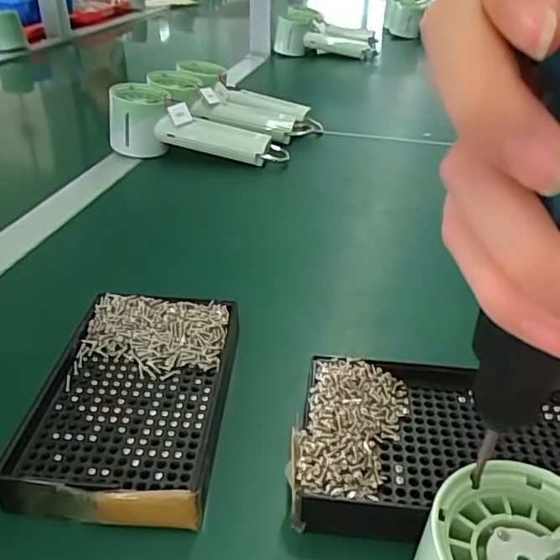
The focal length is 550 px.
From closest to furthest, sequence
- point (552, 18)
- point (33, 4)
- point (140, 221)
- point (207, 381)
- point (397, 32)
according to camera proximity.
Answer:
point (552, 18) < point (207, 381) < point (140, 221) < point (33, 4) < point (397, 32)

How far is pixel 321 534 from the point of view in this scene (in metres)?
0.24

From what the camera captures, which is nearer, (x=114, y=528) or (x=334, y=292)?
(x=114, y=528)

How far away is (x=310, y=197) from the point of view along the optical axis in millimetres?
524

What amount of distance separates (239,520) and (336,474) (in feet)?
0.16

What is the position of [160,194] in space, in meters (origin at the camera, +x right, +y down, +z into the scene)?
(-0.115, -0.083, 0.526)

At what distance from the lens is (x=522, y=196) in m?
0.12

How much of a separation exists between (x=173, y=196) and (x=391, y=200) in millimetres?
208

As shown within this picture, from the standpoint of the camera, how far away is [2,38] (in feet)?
3.23

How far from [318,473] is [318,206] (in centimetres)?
31.3

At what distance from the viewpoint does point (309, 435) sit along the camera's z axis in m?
0.25

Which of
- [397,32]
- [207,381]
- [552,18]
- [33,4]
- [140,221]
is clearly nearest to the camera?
[552,18]

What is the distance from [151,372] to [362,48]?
0.88m

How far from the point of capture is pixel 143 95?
23.15 inches

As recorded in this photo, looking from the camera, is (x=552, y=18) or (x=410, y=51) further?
(x=410, y=51)

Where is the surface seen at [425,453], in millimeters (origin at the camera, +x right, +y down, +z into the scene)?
(69, 82, 261)

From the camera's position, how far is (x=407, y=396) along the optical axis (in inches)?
11.44

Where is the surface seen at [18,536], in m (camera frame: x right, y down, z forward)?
(-0.111, 0.109, 0.233)

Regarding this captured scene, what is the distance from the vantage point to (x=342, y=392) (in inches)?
10.76

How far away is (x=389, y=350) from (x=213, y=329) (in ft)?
0.37

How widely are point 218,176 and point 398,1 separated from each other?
882 millimetres

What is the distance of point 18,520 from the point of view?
241 mm

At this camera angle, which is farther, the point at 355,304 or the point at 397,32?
the point at 397,32
